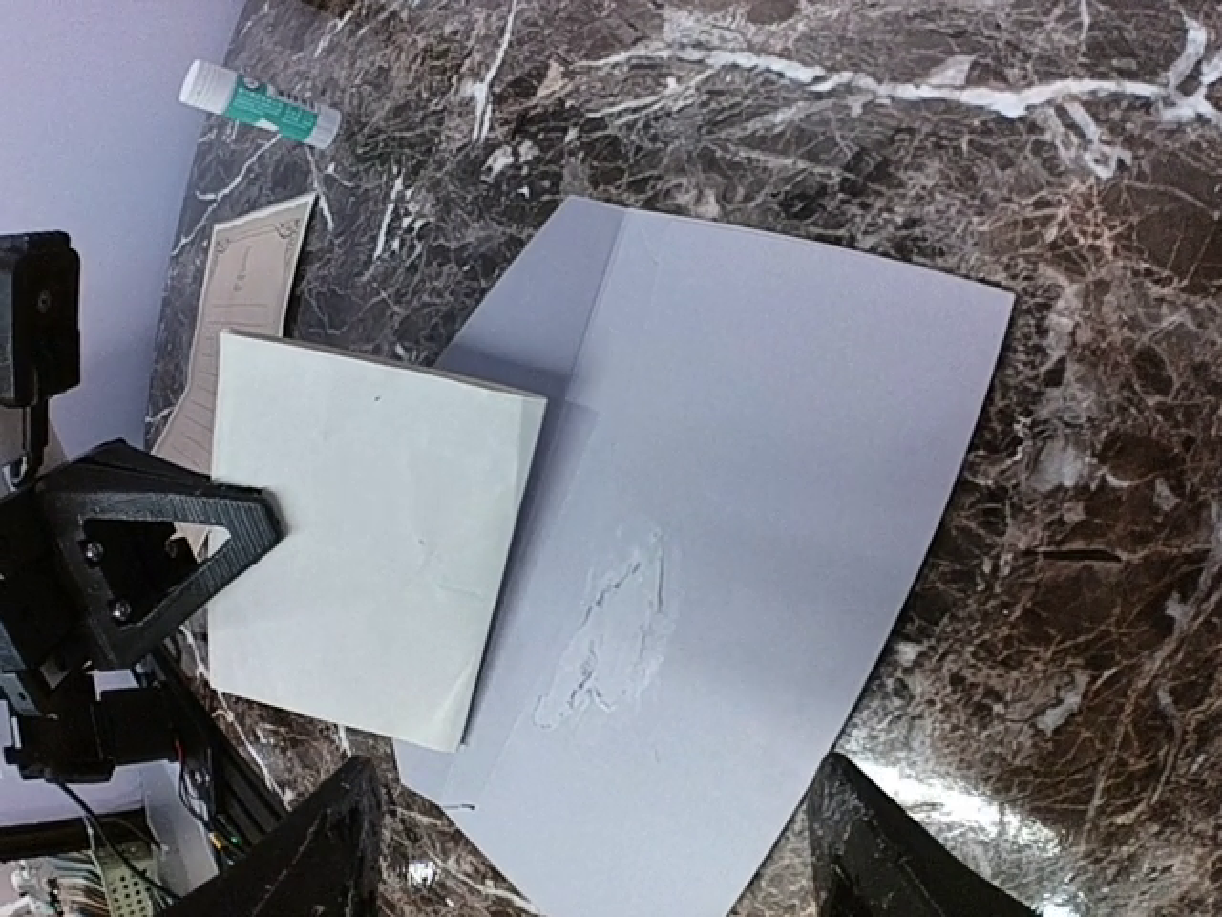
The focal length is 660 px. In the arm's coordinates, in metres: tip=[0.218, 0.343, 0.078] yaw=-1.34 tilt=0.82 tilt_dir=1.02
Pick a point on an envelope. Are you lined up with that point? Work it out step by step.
Envelope: pixel (766, 396)
Going straight down, the gripper lands at: (767, 698)
Error right in the image ~ 0.000 m
Error up in the image ~ 0.072 m
Image right, in the arm's axes = (cos(yaw), sin(yaw)) = (cos(-1.34), sin(-1.34)) = (0.229, -0.973)
Image up, in the arm's axes = (-sin(yaw), cos(yaw)) = (0.973, 0.229)
Move = error right * image right + error up * image up = 0.000 * (0.229, -0.973) + 0.072 * (0.973, 0.229) = (0.070, 0.016) m
New position = tip + move = (0.218, 0.343) + (0.070, 0.016) = (0.288, 0.359) m
Length of the move = sqrt(0.070**2 + 0.016**2) = 0.072 m
Lined up (within 0.02 m)? 0.072 >= 0.02, so no
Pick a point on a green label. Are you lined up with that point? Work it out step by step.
Green label: pixel (256, 104)
Going straight down, the gripper lands at: (767, 698)
Error right in the image ~ -0.227 m
Error up in the image ~ 0.249 m
Image right, in the arm's axes = (cos(yaw), sin(yaw)) = (cos(-1.34), sin(-1.34)) = (0.229, -0.973)
Image up, in the arm's axes = (-sin(yaw), cos(yaw)) = (0.973, 0.229)
Move = error right * image right + error up * image up = -0.227 * (0.229, -0.973) + 0.249 * (0.973, 0.229) = (0.190, 0.278) m
New position = tip + move = (0.218, 0.343) + (0.190, 0.278) = (0.408, 0.621) m
Length of the move = sqrt(0.190**2 + 0.278**2) = 0.337 m
Lined up (within 0.02 m)? 0.337 >= 0.02, so no
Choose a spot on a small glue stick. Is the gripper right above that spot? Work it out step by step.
Small glue stick: pixel (218, 90)
Going straight down, the gripper lands at: (767, 698)
Error right in the image ~ -0.228 m
Error up in the image ~ 0.249 m
Image right, in the arm's axes = (cos(yaw), sin(yaw)) = (cos(-1.34), sin(-1.34)) = (0.229, -0.973)
Image up, in the arm's axes = (-sin(yaw), cos(yaw)) = (0.973, 0.229)
Move = error right * image right + error up * image up = -0.228 * (0.229, -0.973) + 0.249 * (0.973, 0.229) = (0.190, 0.279) m
New position = tip + move = (0.218, 0.343) + (0.190, 0.279) = (0.408, 0.622) m
Length of the move = sqrt(0.190**2 + 0.279**2) = 0.338 m
Lined up (within 0.02 m)? 0.338 >= 0.02, so no
